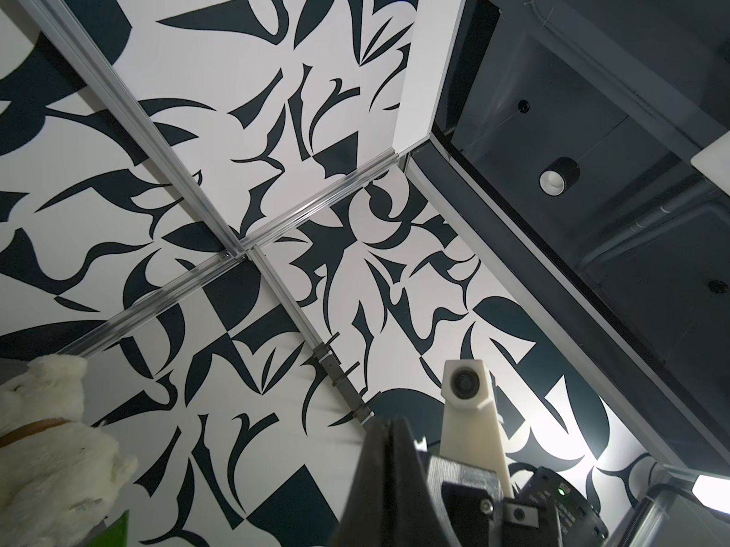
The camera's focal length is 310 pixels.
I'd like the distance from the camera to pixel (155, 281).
0.736 m
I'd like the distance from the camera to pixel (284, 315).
0.783 m
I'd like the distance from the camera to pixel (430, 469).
0.133 m
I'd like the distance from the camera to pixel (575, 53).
1.675 m
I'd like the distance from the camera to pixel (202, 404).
0.710 m
